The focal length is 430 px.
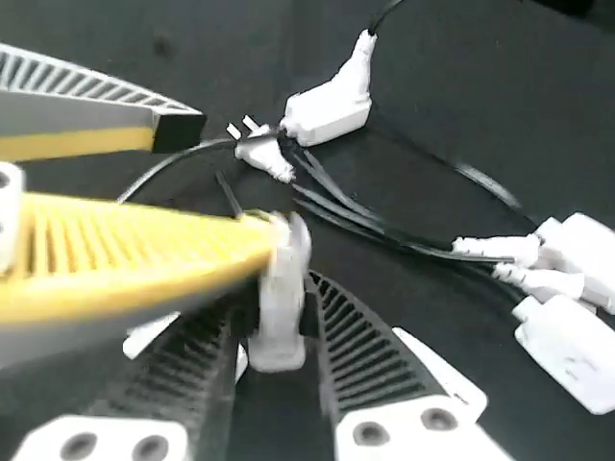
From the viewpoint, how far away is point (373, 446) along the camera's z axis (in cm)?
7.5

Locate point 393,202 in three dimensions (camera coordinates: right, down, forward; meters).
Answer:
(0.043, -0.016, 0.248)

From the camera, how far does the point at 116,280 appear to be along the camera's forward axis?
0.221 ft

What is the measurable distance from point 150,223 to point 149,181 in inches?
6.92

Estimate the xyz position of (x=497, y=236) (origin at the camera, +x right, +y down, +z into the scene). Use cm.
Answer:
(9.9, 0.3, 24.1)

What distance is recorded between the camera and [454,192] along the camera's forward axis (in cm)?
25.3

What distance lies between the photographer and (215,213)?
0.772 feet

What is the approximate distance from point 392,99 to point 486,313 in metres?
0.148

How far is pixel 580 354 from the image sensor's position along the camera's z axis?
18.7 cm

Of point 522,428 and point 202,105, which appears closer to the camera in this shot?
point 522,428

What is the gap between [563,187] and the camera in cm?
25.9

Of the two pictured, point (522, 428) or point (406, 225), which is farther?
point (406, 225)

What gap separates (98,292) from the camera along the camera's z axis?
0.214 feet

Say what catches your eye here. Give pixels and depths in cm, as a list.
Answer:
- small white two-prong plug (278, 322): 11.5 cm

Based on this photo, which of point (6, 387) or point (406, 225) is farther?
point (406, 225)

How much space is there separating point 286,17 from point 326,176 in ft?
0.465

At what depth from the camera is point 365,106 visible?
0.856ft

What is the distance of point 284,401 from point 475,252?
0.119m
